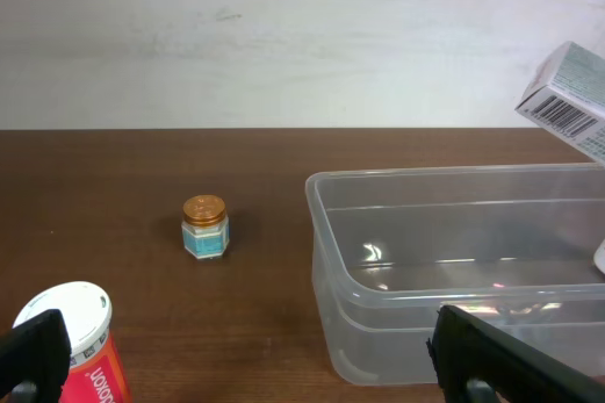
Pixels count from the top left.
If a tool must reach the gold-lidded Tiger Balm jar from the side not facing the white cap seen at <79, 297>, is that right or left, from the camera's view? Right
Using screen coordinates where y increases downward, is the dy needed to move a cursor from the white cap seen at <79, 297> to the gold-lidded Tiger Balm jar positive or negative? Negative
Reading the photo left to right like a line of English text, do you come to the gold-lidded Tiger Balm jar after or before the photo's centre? Before
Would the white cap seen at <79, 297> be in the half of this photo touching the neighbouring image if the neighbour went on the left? Yes
